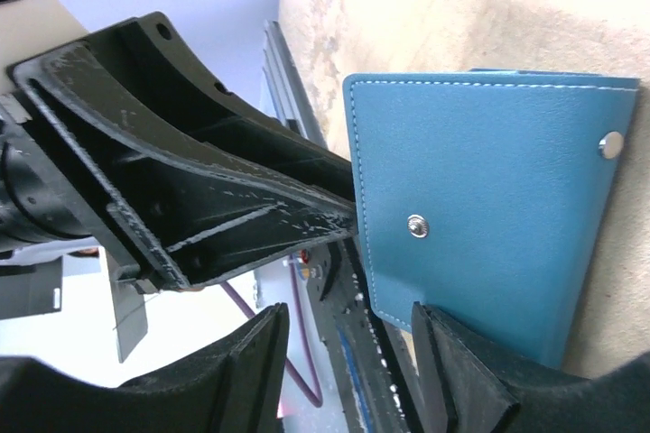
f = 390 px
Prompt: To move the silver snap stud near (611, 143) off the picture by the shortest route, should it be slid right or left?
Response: right

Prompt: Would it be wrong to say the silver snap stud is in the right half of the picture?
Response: no

